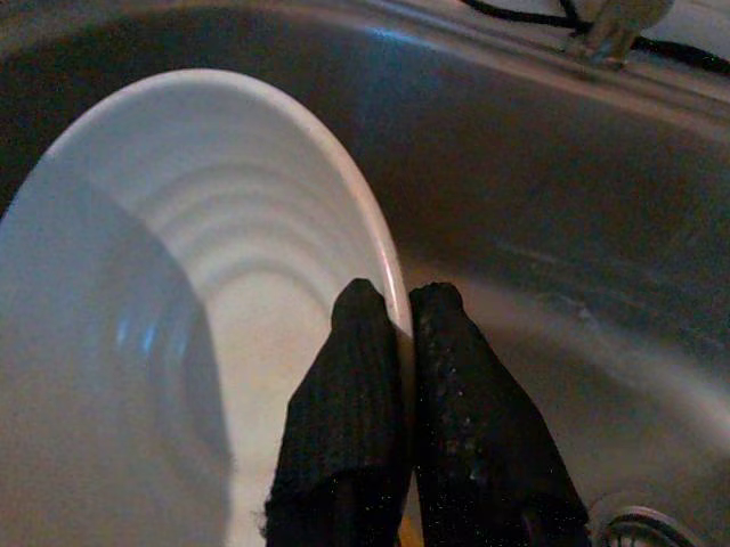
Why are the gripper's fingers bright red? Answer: They aren't red; they're black.
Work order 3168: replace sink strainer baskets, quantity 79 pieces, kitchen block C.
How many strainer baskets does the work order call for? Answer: The work order calls for 79 pieces.
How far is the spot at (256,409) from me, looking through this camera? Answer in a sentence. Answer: The camera is separated from the spot at (256,409) by 143 mm.
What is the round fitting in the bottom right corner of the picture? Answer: A sink drain.
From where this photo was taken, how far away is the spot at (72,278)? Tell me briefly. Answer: The camera depth at the spot at (72,278) is 158 mm.
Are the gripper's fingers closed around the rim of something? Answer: Yes, the two fingers are on either side of a rim.
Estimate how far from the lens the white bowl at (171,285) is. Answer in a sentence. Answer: The distance between the lens and the white bowl at (171,285) is 159 mm.
